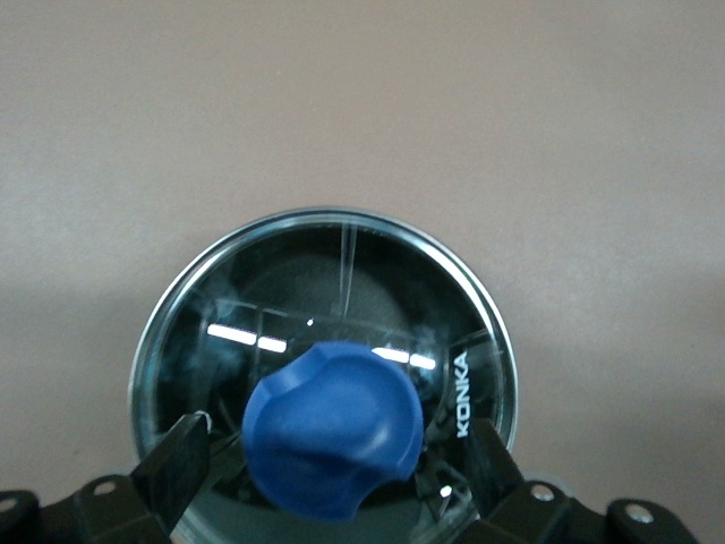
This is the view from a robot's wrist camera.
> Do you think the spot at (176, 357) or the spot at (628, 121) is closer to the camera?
The spot at (176, 357).
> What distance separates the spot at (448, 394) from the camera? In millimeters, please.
201 mm.
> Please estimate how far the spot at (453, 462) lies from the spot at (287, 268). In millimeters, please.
118 mm.
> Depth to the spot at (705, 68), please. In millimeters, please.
304 mm.
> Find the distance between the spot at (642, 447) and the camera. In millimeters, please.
290 mm.
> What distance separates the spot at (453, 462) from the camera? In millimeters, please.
195 mm.
